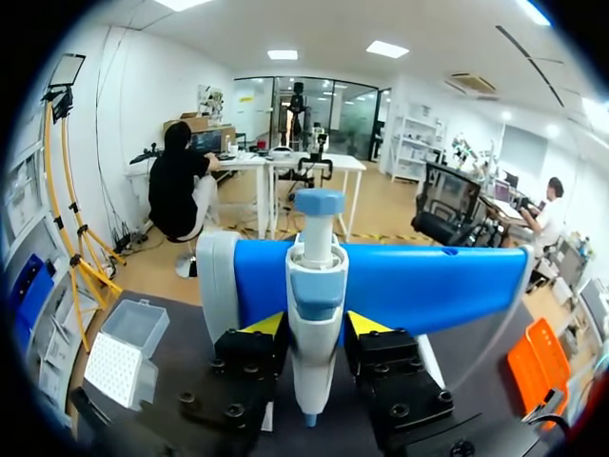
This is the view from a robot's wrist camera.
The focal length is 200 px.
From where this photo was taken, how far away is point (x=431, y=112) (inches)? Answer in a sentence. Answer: Looking through the camera, point (x=431, y=112) is about 130.8 inches away.
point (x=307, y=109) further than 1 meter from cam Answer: yes
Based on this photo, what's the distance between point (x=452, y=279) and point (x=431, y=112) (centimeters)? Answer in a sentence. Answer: The 3D distance between point (x=452, y=279) and point (x=431, y=112) comes to 497.2 centimeters.
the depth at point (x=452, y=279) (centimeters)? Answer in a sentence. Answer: Point (x=452, y=279) sits 11.2 centimeters from the camera.
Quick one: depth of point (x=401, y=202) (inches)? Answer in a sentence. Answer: Point (x=401, y=202) lies at roughly 119.6 inches from the camera.
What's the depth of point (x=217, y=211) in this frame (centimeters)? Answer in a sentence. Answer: From the viewpoint of this photo, point (x=217, y=211) is 149.2 centimeters away.
